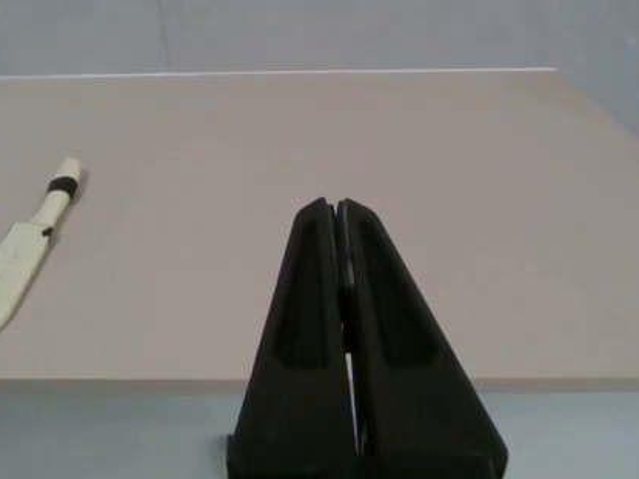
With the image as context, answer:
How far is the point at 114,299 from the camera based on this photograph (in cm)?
36.1

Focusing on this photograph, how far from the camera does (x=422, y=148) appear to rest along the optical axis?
0.51m

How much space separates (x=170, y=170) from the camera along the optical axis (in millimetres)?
473

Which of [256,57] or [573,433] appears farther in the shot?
[256,57]

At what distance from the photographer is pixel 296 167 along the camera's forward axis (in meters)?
0.48

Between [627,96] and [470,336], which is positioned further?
[627,96]

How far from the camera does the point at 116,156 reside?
1.592 feet

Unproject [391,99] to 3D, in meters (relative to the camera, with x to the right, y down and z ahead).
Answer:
(0.083, -0.163, 0.585)

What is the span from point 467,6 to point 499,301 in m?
0.55

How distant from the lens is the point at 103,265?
15.10 inches

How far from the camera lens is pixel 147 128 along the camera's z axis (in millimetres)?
524

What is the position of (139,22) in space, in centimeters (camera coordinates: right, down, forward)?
(-27.2, -32.7, 73.8)

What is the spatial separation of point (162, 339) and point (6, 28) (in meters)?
0.66

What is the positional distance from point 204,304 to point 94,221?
13.7 cm

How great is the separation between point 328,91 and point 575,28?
45.1cm

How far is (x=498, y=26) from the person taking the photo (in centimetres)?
76.4

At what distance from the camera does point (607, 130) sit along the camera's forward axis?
55.3 cm

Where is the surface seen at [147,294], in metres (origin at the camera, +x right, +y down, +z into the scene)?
(-0.127, 0.041, 0.365)

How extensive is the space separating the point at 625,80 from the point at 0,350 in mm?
945

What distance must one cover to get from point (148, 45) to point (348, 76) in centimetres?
34.1

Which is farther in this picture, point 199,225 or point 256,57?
point 256,57
